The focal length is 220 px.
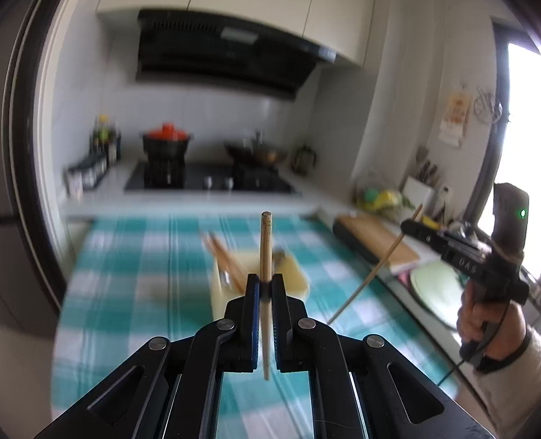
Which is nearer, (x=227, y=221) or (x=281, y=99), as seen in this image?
(x=227, y=221)

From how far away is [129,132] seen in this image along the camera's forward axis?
3.109 ft

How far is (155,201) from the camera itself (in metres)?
0.667

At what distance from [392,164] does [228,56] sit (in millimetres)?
980

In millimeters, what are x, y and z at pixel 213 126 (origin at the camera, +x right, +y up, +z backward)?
(-320, 529, -1141)

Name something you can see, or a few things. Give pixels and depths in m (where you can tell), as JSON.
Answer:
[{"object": "upright chopstick", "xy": [266, 245]}, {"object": "holder", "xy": [293, 274], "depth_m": 0.427}]

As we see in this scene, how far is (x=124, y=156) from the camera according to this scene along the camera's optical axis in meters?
0.994

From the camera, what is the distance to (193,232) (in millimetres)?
662

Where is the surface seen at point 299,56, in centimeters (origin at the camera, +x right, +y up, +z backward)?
(15.2, 81.8, -88.5)

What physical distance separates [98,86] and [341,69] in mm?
1311

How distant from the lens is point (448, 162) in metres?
0.837

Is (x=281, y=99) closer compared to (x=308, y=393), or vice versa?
(x=308, y=393)

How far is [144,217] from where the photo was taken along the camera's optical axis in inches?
25.57

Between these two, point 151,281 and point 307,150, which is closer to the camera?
point 151,281

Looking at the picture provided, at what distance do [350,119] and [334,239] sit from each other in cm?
66.1

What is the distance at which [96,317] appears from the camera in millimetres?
311

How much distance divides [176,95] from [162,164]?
45.0 centimetres

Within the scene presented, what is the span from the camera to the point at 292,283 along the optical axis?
41.9cm
